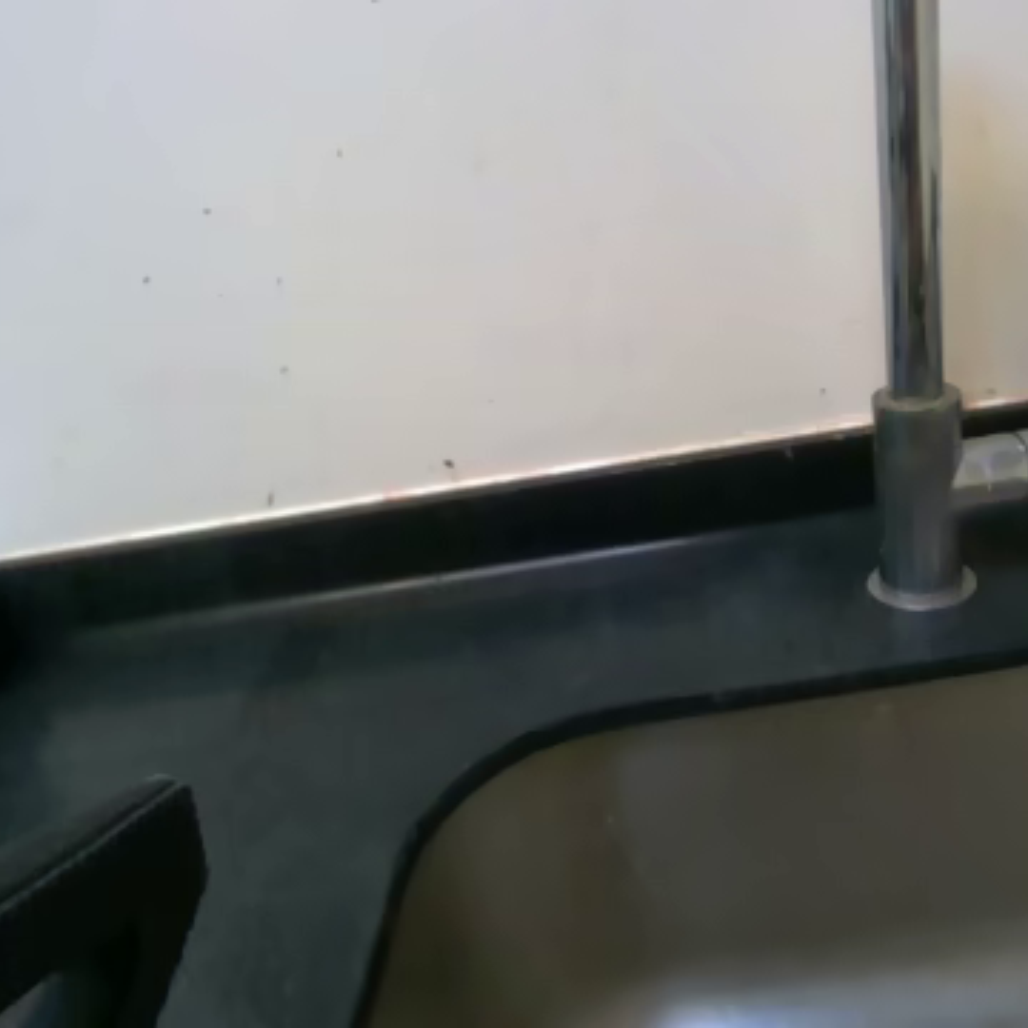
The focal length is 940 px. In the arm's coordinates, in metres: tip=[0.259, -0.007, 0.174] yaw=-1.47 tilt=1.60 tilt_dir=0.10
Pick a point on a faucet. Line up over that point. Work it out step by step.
Faucet: pixel (903, 286)
Going straight down, the gripper lands: below the picture
Error right in the picture ≈ 0.092 m
Error up in the picture ≈ 0.311 m
Picture right, in the arm's axes = (cos(yaw), sin(yaw)) = (cos(-1.47), sin(-1.47)) = (0.101, -0.995)
Picture up, in the arm's axes = (-sin(yaw), cos(yaw)) = (0.995, 0.101)
Move = error right × picture right + error up × picture up = 0.092 × (0.101, -0.995) + 0.311 × (0.995, 0.101) = (0.319, -0.060) m
New position = tip + move = (0.259, -0.007) + (0.319, -0.060) = (0.578, -0.067) m
Distance to move = √(0.319² + (-0.060)²) = 0.325 m
Lined up already (within 0.02 m)? 0.325 ≥ 0.02, so no
